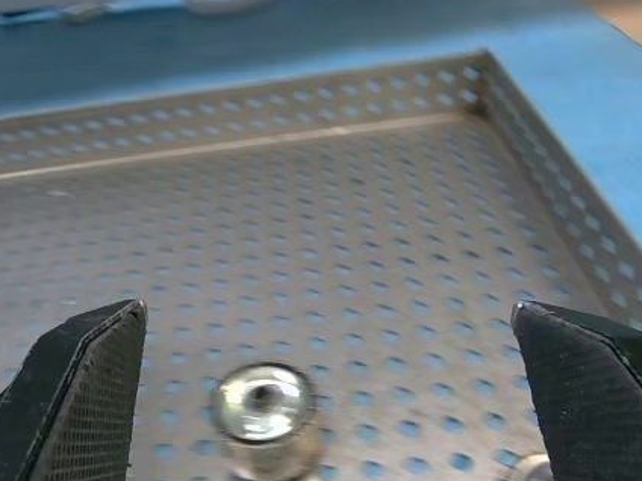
<question>What distance is the point at column 165, row 407 from the camera at (cm)?</question>
<answer>Looks like 23.0 cm.</answer>
<question>From the viewpoint of this shot, is the point at column 638, row 434 under 18 cm away?</question>
<answer>yes</answer>
<question>Is the point at column 441, row 409 less than 28 cm out from the lens?</question>
<answer>yes</answer>
